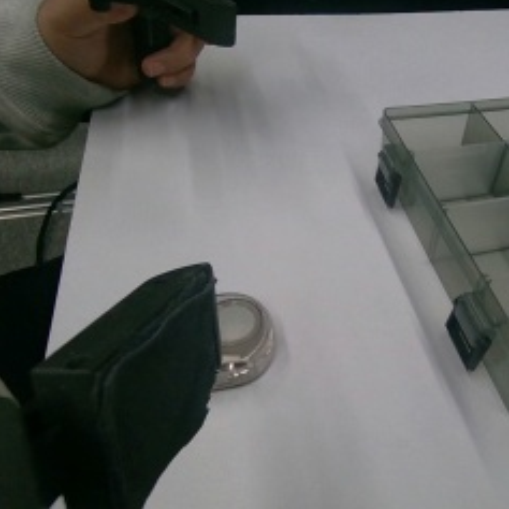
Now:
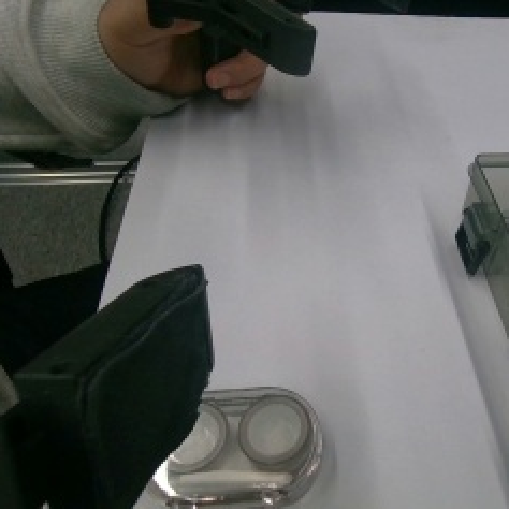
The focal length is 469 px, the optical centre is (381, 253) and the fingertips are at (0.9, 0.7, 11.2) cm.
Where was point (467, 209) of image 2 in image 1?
[380, 152]
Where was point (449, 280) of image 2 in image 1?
[373, 213]
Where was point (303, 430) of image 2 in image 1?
[257, 322]
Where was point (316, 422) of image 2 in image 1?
[268, 316]
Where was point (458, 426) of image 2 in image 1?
[387, 315]
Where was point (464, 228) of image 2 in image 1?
[381, 169]
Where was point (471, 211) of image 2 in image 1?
[384, 153]
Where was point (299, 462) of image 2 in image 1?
[254, 344]
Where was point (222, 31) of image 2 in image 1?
[155, 13]
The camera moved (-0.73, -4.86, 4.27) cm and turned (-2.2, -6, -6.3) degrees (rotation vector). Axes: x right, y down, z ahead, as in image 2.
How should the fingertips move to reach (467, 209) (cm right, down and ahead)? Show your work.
In image 1: (380, 152)
Lens distortion: small
Without the rotation = (380, 152) rotated by (2.2, 6, 6.3) degrees = (442, 136)
Parallax in y = 136 - 209 = -73 px
Pixels from centre = 136 - 253 = -117 px
Depth = (focal length · move down - pixels from centre · move ahead) / parallax = (469 · (-4.86) - (-117) · 4.27) / (-73) = (-2279.34 - (-499.59)) / (-73) = -1779.75 / (-73) = 24.4 cm
Right of the camera = (x - centre x) · depth / focal length = (467 - 381) · 24.4 / 469 = 4.5 cm
Down from the camera = (y - centre y) · depth / focal length = (209 - 253) · 24.4 / 469 = -2.3 cm
Offset = (right, down, depth) - fingertips = (4.5, -2.3, 24.4) - (0.9, 0.7, 11.2) = (3.6, -3.0, 13.2) cm
Is that point where the fingertips would close? no
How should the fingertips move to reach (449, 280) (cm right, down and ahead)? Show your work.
In image 1: (373, 213)
Lens distortion: small
Without the rotation = (373, 213) rotated by (2.2, 6, 6.3) degrees = (428, 197)
Parallax in y = 197 - 280 = -83 px
Pixels from centre = 197 - 253 = -56 px
Depth = (focal length · move down - pixels from centre · move ahead) / parallax = (469 · (-4.86) - (-56) · 4.27) / (-83) = (-2279.34 - (-239.12)) / (-83) = -2040.22 / (-83) = 24.6 cm
Right of the camera = (x - centre x) · depth / focal length = (449 - 381) · 24.6 / 469 = 3.6 cm
Down from the camera = (y - centre y) · depth / focal length = (280 - 253) · 24.6 / 469 = 1.4 cm
Offset = (right, down, depth) - fingertips = (3.6, 1.4, 24.6) - (0.9, 0.7, 11.2) = (2.7, 0.7, 13.4) cm
Is that point where the fingertips would close? no
